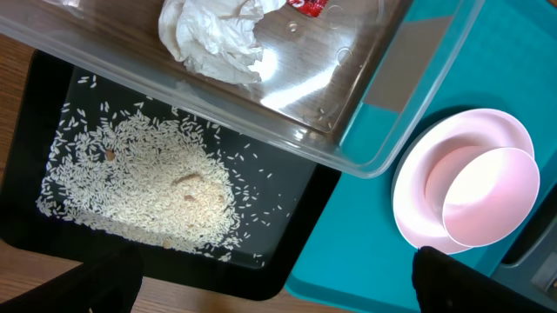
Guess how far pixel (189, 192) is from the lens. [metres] Its depth is about 0.294 metres.
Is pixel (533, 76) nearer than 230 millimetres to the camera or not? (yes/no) No.
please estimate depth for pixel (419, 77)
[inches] Approximately 8.4 inches.
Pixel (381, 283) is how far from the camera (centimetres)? That's 38.5 centimetres.
